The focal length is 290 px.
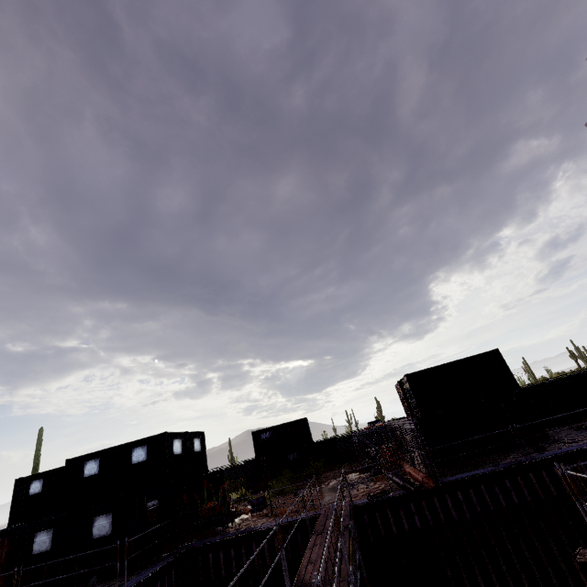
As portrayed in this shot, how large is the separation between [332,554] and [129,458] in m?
13.0

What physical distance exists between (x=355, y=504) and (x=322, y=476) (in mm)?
14025

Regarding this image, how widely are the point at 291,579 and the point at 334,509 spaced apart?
831 centimetres

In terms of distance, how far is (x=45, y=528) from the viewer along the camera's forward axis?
1311 centimetres

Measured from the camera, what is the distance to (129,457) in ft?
53.0

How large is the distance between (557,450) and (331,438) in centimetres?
2053

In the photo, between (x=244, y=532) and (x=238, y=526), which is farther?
(x=238, y=526)

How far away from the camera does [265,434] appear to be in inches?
1231

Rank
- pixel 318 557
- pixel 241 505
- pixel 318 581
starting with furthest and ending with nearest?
pixel 241 505 > pixel 318 557 > pixel 318 581

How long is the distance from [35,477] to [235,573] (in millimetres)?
15823

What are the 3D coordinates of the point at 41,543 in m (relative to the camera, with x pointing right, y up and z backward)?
(-11.06, -10.98, -12.90)

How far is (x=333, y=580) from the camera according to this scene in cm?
675

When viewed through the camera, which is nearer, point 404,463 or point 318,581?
point 318,581

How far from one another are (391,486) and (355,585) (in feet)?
24.7

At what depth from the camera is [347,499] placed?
14.3 meters

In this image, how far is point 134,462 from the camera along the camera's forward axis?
52.5 ft

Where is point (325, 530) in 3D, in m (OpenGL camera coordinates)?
(1.12, -8.38, -10.38)

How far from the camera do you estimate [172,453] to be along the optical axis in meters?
16.6

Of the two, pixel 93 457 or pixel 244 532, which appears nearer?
pixel 244 532

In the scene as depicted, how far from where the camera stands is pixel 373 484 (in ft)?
51.3

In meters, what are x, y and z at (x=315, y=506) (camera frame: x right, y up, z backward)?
(1.12, -10.60, -14.59)

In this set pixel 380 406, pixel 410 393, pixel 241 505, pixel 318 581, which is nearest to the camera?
pixel 318 581

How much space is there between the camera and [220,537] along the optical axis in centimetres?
1347
